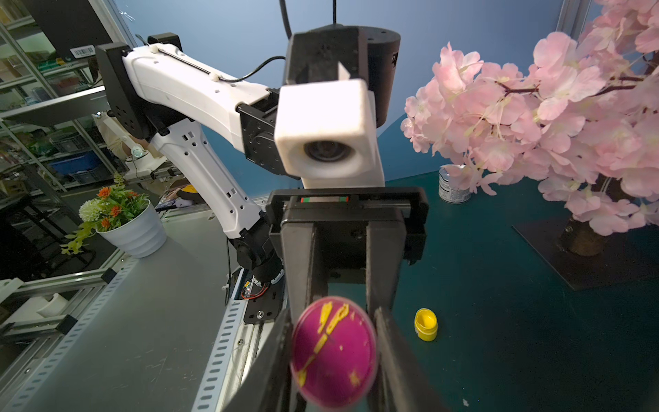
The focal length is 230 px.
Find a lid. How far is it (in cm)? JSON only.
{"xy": [333, 351], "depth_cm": 7.9}
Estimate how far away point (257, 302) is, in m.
0.47
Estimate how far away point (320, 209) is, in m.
0.15
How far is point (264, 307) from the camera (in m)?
0.46
